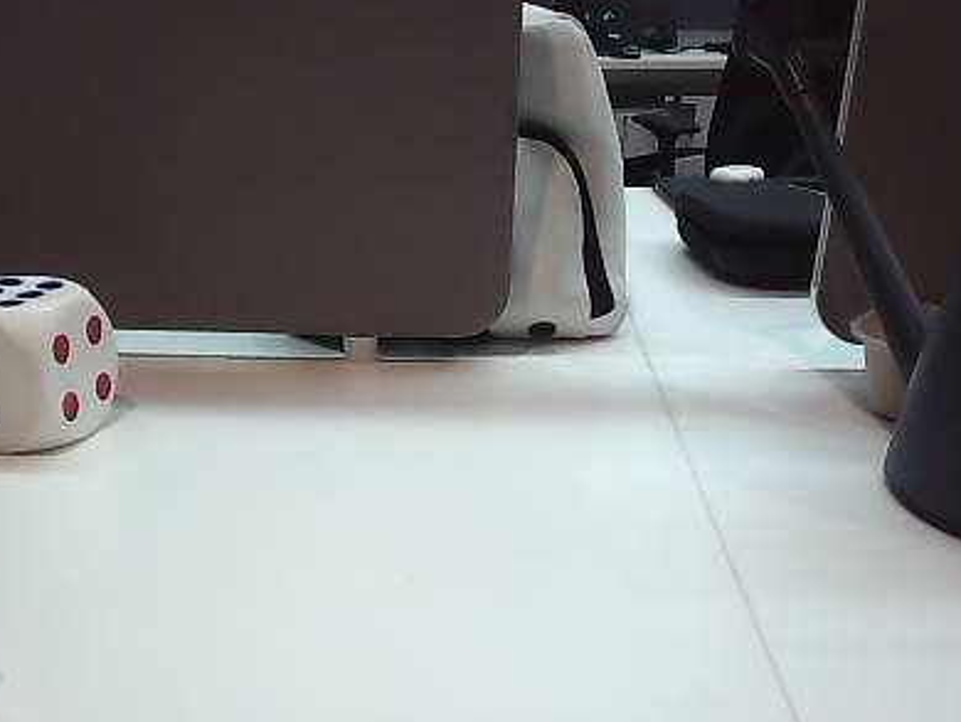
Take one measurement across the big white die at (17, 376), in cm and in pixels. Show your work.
Physical size ≈ 10.1 cm
Opposite edges: (17, 277), (17, 452)
Size in pixels = 452 - 277 = 175 px
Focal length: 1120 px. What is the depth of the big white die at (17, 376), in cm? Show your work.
Distance from the camera = focal length × physical size / size in pixels = 1120 × 10.1 / 175 = 64.6 cm
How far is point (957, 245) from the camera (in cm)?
71.0
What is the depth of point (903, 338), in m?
0.62
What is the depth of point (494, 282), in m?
0.74
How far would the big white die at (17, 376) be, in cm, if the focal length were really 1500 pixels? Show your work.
Distance from the camera = focal length × physical size / size in pixels = 1500 × 10.1 / 175 = 86.6 cm
